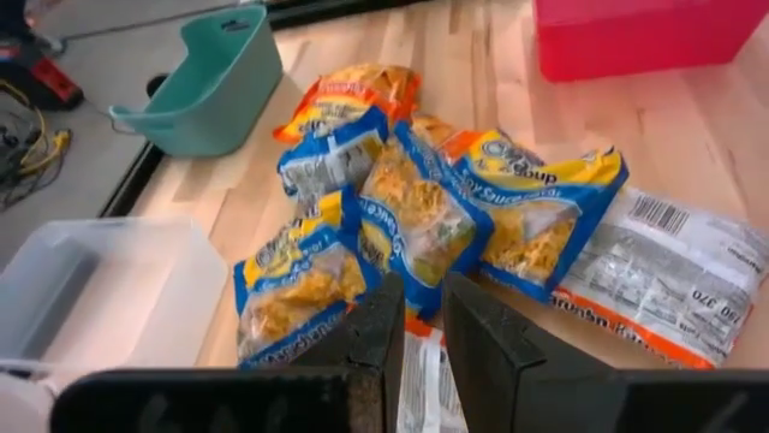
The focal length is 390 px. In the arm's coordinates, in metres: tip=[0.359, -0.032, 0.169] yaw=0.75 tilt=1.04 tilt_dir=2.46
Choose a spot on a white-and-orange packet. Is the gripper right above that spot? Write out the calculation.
White-and-orange packet: pixel (423, 385)
Spot straight below the gripper: (470, 420)
Gap right in the picture ~ -0.022 m
Gap up in the picture ~ 0.013 m
Picture right, in the arm's axes = (cos(yaw), sin(yaw)) = (cos(0.75), sin(0.75)) = (0.732, 0.682)
Picture up, in the arm's axes = (-sin(yaw), cos(yaw)) = (-0.682, 0.732)
Move = gap right * picture right + gap up * picture up = -0.022 * (0.732, 0.682) + 0.013 * (-0.682, 0.732) = (-0.025, -0.005) m
Goal = tip + move = (0.359, -0.032) + (-0.025, -0.005) = (0.334, -0.037) m
Distance to move = sqrt((-0.025)**2 + (-0.005)**2) = 0.025 m
Lined up (within 0.02 m)? 0.025 >= 0.02, so no
